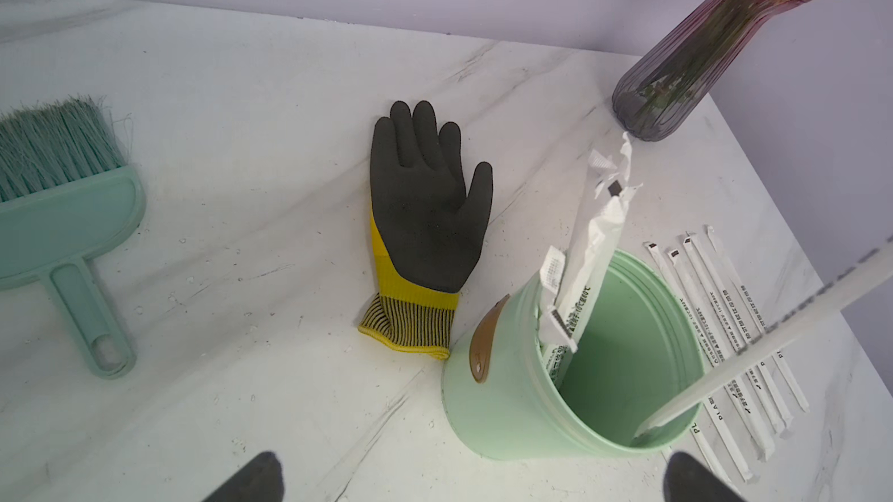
Question: How far in front of the end effector tip, along its axis, is the black-and-yellow rubber-coated work glove, in centimetres? Leave out the unit.
Answer: 26.6

Question: As viewed from the wrist camera, by how much is the green hand brush above or below the gripper's line, in centimetres? Leave out the unit. Positive means up.
Answer: 1.0

Question: If you want to line up with the black-and-yellow rubber-coated work glove, is it a left or a right move?
Answer: left

Question: The green hand brush, relative to the gripper: left side or right side?
Answer: left

Question: Quick check: fingertips to the green hand brush, along the approach axis, how far, in centimetres? Leave out the unit.
Answer: 18.7

